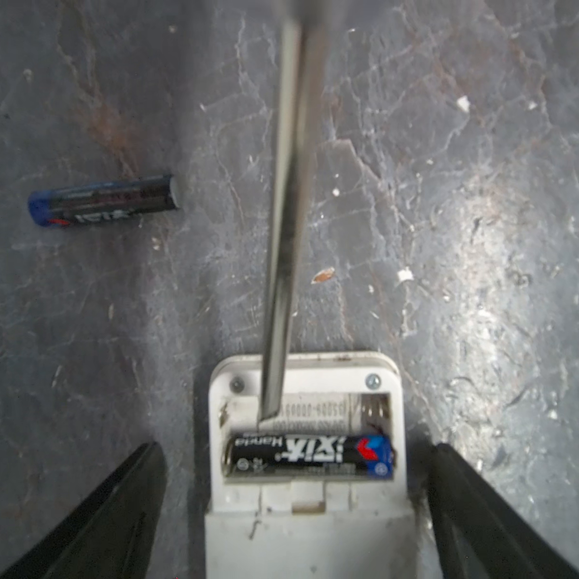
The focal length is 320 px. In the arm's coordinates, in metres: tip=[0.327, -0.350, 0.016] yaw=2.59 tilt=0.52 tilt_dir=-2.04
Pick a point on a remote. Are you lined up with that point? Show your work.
Remote: at (304, 544)
Spot straight below the gripper: (289, 467)
Error right in the image: about 0.004 m
Error up in the image: about -0.014 m
Image right, in the arm's axes = (cos(yaw), sin(yaw)) = (cos(2.59), sin(2.59)) = (-0.852, 0.524)
Image up, in the arm's axes = (-sin(yaw), cos(yaw)) = (-0.524, -0.852)
Move = error right * image right + error up * image up = 0.004 * (-0.852, 0.524) + (-0.014) * (-0.524, -0.852) = (0.004, 0.014) m
New position = tip + move = (0.327, -0.350) + (0.004, 0.014) = (0.331, -0.336) m
Length of the move = sqrt(0.004^2 + 0.014^2) = 0.015 m
Lined up (within 0.02 m)? 0.015 < 0.02, so yes
